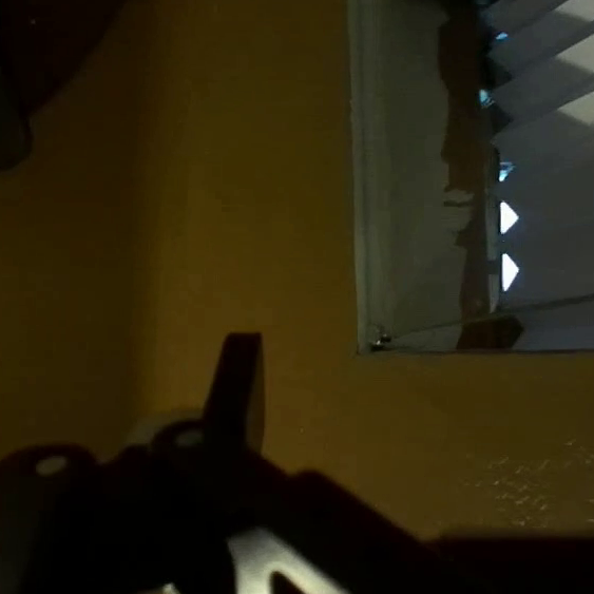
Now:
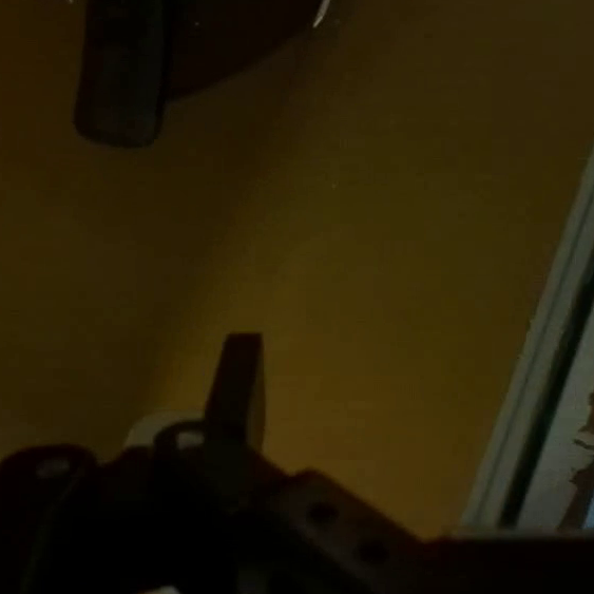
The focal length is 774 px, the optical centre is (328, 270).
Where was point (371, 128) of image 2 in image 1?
[202, 28]
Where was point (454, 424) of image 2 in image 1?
[327, 242]
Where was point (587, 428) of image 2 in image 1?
[451, 187]
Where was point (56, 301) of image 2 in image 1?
[17, 341]
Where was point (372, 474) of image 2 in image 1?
[290, 332]
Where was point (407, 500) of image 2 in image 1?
[319, 336]
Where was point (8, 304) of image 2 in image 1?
out of view
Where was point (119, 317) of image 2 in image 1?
[83, 330]
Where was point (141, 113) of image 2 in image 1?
[6, 125]
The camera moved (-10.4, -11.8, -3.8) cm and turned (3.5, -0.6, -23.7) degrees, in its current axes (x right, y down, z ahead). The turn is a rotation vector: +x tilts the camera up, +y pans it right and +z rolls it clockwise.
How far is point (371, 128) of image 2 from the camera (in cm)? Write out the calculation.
Same point in image 1: (202, 28)
Lens distortion: small
With the camera's turn undone = (202, 28) rotated by (-3.5, 0.6, 23.7) degrees = (309, 50)
Parallax in y = 50 - 128 = -78 px
Pixels from centre = 50 - 270 = -220 px
Depth = (focal length * move down - pixels from centre * move ahead) / parallax = (774 * (-11.8) - (-220) * (-3.8)) / (-78) = (-9133.2 - 836) / (-78) = -9969.2 / (-78) = 127.8 cm
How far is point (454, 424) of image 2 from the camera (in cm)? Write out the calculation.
Same point in image 1: (327, 242)
Lens distortion: small
With the camera's turn undone = (327, 242) rotated by (-3.5, 0.6, 23.7) degrees = (337, 292)
Parallax in y = 292 - 424 = -132 px
Pixels from centre = 292 - 270 = 22 px
Depth = (focal length * move down - pixels from centre * move ahead) / parallax = (774 * (-11.8) - 22 * (-3.8)) / (-132) = (-9133.2 - (-83.6)) / (-132) = -9049.6 / (-132) = 68.6 cm
